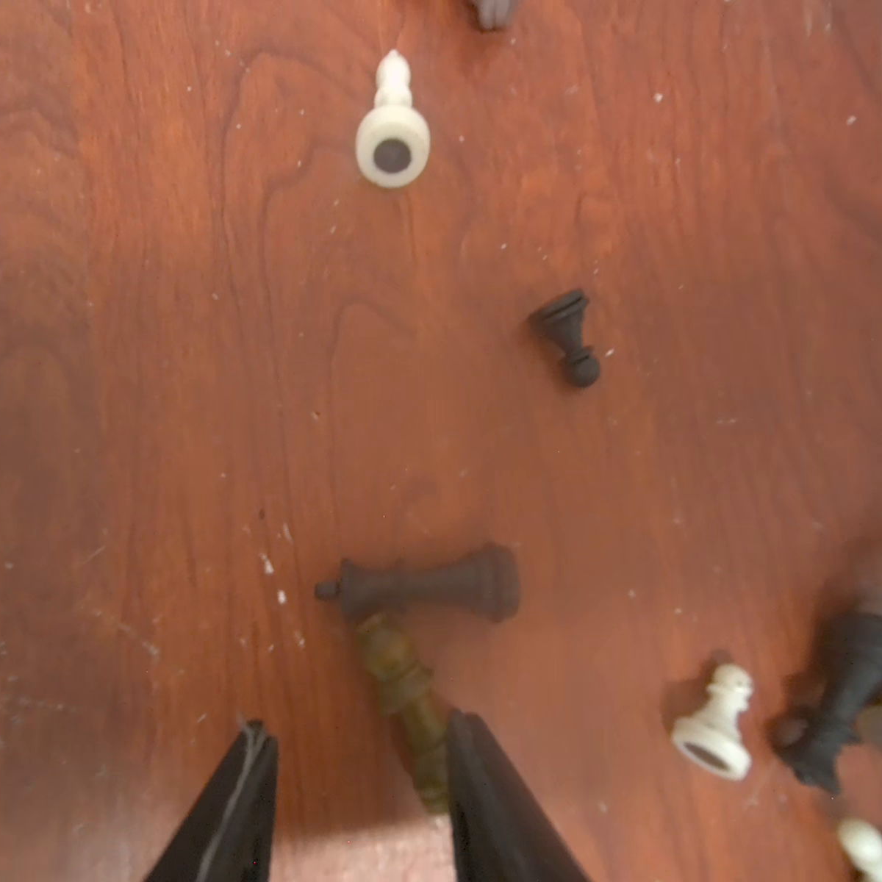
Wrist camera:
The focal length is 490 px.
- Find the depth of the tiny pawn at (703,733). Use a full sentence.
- The estimated depth of the tiny pawn at (703,733) from the camera is 12.9 cm.
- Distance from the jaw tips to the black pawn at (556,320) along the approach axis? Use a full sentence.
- In the gripper's forward direction, the gap from the tips to the black pawn at (556,320) measures 8.0 cm.
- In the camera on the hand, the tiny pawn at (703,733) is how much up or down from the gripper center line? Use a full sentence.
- The gripper's vertical error to the tiny pawn at (703,733), expressed in its own frame, is 3.2 cm down.
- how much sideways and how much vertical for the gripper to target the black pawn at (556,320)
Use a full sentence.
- For a straight-on approach to the black pawn at (556,320), shift the end effector 5.4 cm right and 5.5 cm up.
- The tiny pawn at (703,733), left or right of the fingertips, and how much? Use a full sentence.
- The lateral offset of the tiny pawn at (703,733) from the gripper fingertips is 8.8 cm right.
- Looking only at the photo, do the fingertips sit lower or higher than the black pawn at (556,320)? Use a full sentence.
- The fingertips are lower in the photo.
